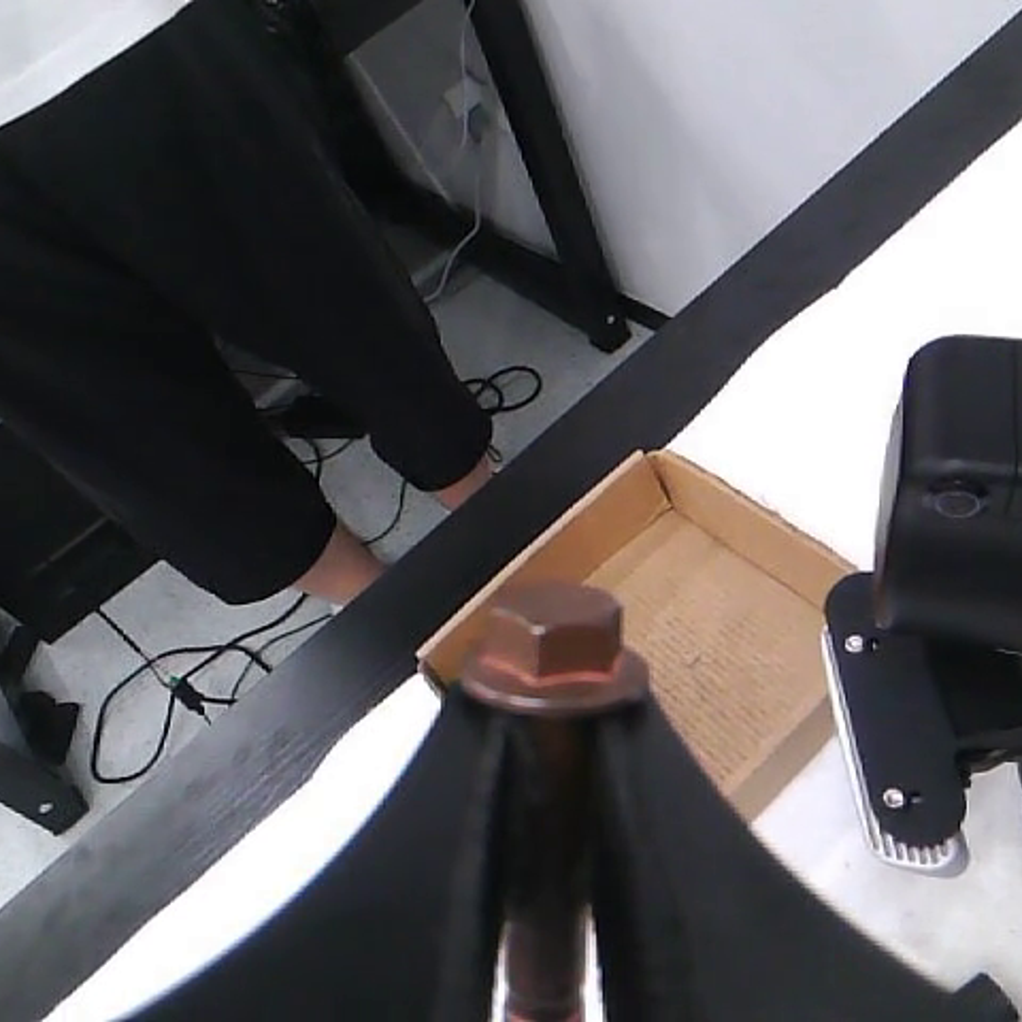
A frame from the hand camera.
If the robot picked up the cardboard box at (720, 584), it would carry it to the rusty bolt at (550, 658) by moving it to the left in the frame.
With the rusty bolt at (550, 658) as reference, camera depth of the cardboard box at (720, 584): farther.
